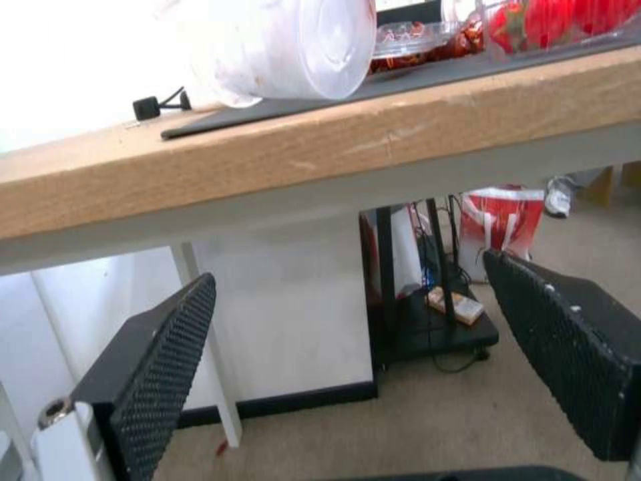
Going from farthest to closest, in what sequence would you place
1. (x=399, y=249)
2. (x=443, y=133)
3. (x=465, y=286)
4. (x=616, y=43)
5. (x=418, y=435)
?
(x=465, y=286), (x=399, y=249), (x=418, y=435), (x=616, y=43), (x=443, y=133)

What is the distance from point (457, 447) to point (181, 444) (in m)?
0.81

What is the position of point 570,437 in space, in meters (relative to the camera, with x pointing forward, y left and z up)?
(0.844, -0.642, -0.369)

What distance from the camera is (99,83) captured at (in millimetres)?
750

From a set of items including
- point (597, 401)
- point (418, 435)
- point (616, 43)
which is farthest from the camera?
point (418, 435)

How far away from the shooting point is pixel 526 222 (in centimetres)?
128.1

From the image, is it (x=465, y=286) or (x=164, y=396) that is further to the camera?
(x=465, y=286)

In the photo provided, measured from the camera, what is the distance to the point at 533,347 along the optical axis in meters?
0.10

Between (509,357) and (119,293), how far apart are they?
1.22 metres

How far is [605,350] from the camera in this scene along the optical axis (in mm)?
71

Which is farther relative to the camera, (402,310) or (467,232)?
(467,232)

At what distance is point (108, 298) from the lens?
3.018 feet

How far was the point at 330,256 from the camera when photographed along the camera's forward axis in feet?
2.94

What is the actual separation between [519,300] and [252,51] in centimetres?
17.4

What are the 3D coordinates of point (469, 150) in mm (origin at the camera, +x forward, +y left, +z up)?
(153, -69, 34)

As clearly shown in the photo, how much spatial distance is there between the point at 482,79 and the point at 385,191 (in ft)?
0.22

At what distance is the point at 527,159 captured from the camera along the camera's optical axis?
16.2 centimetres

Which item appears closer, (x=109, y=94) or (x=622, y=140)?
(x=622, y=140)

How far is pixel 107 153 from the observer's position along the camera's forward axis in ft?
0.62

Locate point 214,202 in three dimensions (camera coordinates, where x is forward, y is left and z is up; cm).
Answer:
(16.9, 5.6, 1.7)

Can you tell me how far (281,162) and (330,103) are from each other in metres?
0.05

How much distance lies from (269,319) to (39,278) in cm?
64.1

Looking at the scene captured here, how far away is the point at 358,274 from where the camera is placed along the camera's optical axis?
917 millimetres
